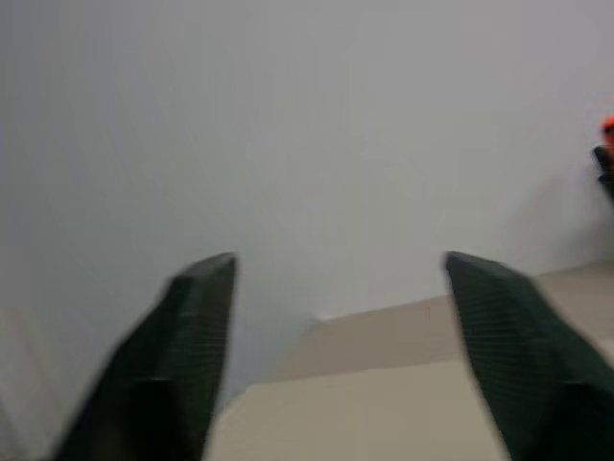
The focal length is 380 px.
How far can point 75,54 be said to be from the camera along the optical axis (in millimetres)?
808

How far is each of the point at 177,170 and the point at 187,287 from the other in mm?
762

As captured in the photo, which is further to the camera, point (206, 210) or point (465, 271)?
point (206, 210)

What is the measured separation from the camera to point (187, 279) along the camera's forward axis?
0.08 m

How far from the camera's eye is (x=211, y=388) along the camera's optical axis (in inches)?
2.98

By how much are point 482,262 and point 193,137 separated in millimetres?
751

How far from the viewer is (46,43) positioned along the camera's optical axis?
0.83 metres

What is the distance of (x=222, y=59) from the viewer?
28.92 inches

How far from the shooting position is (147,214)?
834mm

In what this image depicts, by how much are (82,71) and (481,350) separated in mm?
966

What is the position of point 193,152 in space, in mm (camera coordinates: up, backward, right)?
(156, -767, -227)

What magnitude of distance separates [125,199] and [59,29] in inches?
15.04

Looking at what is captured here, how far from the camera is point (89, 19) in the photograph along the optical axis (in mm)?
778

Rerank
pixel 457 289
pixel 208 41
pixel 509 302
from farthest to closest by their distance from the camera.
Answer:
1. pixel 208 41
2. pixel 457 289
3. pixel 509 302

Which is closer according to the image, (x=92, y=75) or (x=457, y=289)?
(x=457, y=289)

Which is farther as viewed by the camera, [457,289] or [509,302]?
[457,289]

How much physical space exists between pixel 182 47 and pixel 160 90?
0.10 metres

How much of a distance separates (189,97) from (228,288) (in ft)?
2.44

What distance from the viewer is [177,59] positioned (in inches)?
29.45

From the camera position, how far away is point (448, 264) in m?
0.10

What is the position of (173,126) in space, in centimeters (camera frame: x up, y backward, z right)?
(20.9, -77.1, -26.9)

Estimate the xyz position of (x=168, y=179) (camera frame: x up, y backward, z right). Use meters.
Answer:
(0.105, -0.795, -0.287)

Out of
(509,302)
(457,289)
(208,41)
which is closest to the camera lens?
(509,302)
